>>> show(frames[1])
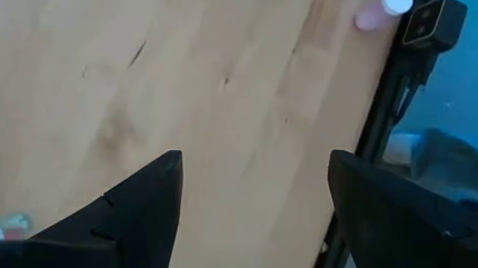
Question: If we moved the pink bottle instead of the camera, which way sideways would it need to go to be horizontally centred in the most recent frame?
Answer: Left.

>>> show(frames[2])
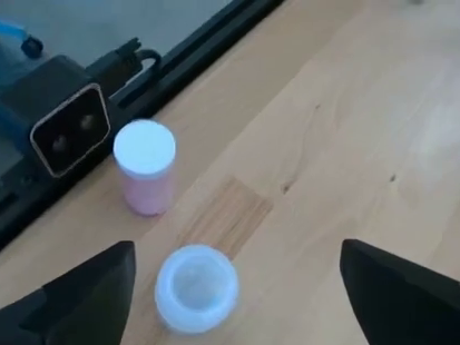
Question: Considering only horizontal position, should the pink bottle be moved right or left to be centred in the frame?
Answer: Right.

